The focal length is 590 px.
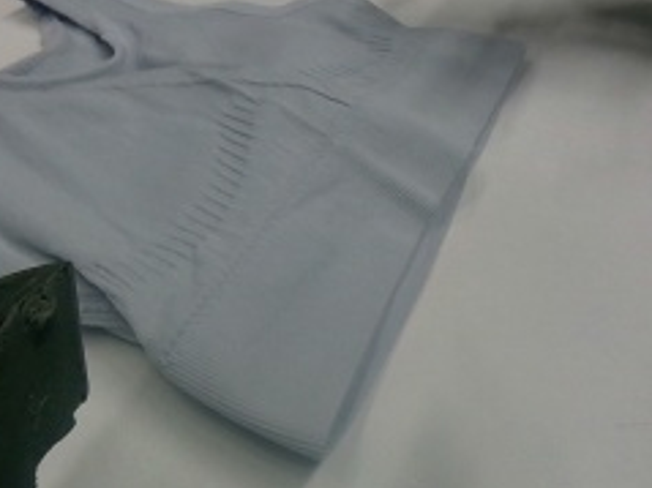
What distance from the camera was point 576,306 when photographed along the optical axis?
0.763 ft

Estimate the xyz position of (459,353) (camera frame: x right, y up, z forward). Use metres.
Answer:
(0.049, -0.040, 0.216)

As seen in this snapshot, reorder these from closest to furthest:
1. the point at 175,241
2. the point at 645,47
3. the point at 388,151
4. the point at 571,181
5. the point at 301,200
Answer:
the point at 175,241 < the point at 301,200 < the point at 388,151 < the point at 571,181 < the point at 645,47

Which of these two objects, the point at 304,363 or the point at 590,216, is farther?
the point at 590,216

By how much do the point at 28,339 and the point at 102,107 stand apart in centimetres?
20.2

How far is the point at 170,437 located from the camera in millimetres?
189

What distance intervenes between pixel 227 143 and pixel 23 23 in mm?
245

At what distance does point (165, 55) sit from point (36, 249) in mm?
163

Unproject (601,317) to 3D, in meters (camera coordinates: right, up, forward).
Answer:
(0.107, -0.029, 0.229)

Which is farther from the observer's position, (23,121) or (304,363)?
(23,121)

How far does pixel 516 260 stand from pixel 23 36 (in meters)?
0.338

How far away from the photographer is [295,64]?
1.061 ft

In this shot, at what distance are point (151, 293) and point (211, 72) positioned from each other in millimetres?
121

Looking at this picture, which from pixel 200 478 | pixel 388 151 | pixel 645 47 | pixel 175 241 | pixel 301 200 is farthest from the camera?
pixel 645 47

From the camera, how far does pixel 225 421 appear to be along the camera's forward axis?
0.194m

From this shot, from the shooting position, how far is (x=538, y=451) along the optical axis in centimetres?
18.9

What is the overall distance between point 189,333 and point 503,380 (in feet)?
0.360

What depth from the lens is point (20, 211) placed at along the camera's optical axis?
20.9 cm

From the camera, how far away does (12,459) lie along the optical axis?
0.070m

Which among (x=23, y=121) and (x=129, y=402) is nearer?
(x=129, y=402)

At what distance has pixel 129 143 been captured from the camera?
24.6 centimetres

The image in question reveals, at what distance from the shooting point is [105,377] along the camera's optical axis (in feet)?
0.671

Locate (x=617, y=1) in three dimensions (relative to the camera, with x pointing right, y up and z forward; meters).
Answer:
(0.218, 0.181, 0.448)
